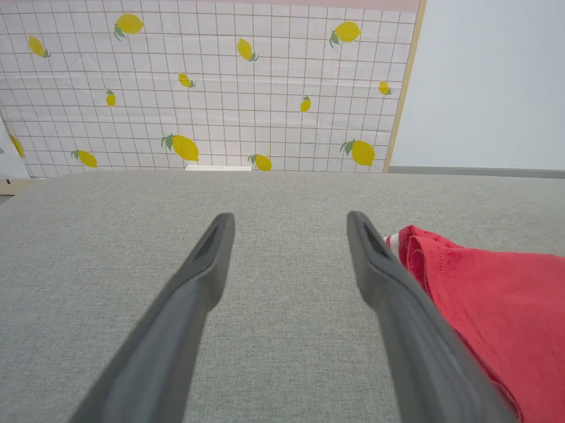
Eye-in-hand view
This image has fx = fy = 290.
less depth (pixel 502,163 vs pixel 249,33) = pixel 249,33
range pixel 308,244 to pixel 249,33 = 0.71m
pixel 530,184 range from camera = 0.45m
range to pixel 138,281 = 0.25m
pixel 96,87 depth value = 0.81m
